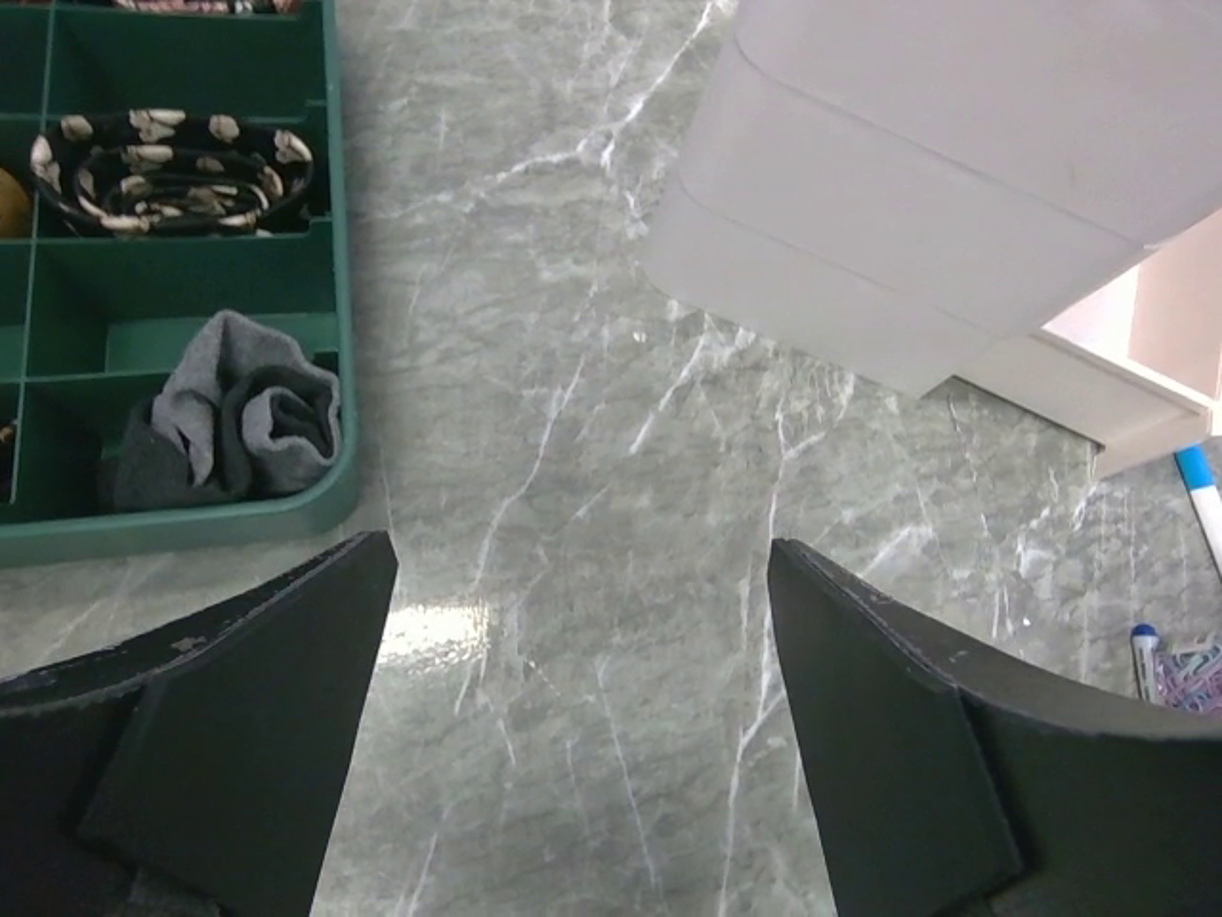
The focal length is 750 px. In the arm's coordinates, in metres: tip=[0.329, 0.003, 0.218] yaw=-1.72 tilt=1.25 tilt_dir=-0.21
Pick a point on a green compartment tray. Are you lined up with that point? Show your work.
Green compartment tray: at (340, 289)
Spot straight below the gripper: (510, 658)
Offset right in the image: about -0.079 m
Offset up in the image: about 0.128 m
Image right, in the arm's axes = (cos(yaw), sin(yaw)) = (cos(-1.72), sin(-1.72)) = (-0.149, -0.989)
Image up, in the arm's axes = (-sin(yaw), cos(yaw)) = (0.989, -0.149)
Move = offset right * image right + offset up * image up = -0.079 * (-0.149, -0.989) + 0.128 * (0.989, -0.149) = (0.138, 0.059) m
Goal = tip + move = (0.329, 0.003) + (0.138, 0.059) = (0.467, 0.062) m
Distance to move = sqrt(0.138^2 + 0.059^2) = 0.150 m
Lined up (within 0.02 m)? 0.150 >= 0.02, so no
